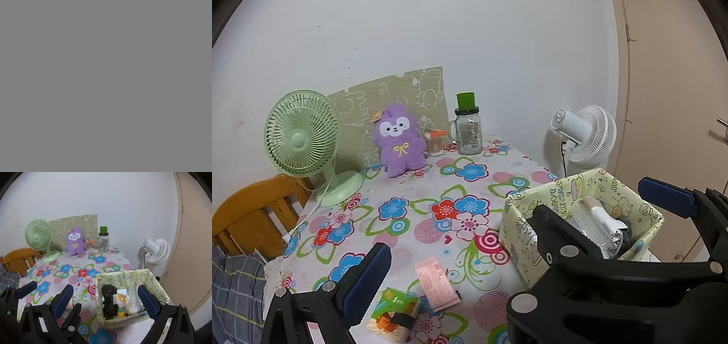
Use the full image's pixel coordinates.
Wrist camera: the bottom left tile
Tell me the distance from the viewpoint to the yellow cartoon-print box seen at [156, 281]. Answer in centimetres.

Approximately 21.9 centimetres.

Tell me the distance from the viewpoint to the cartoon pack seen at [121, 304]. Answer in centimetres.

Approximately 19.0 centimetres.

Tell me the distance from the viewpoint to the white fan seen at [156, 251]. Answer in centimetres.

Approximately 63.7 centimetres.

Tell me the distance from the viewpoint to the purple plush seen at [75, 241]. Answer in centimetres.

Approximately 54.2 centimetres.

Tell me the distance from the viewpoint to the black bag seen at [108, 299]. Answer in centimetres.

Approximately 22.8 centimetres.

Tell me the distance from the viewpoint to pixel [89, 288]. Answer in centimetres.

Approximately 32.6 centimetres.

